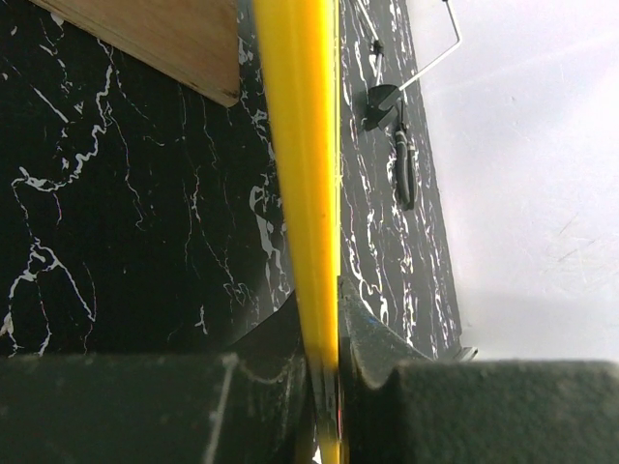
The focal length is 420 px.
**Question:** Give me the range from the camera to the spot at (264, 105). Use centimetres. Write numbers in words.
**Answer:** Thirty-three centimetres

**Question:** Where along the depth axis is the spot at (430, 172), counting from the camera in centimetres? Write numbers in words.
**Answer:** Seventy-four centimetres

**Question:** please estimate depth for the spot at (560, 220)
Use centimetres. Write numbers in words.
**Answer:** Seventy centimetres

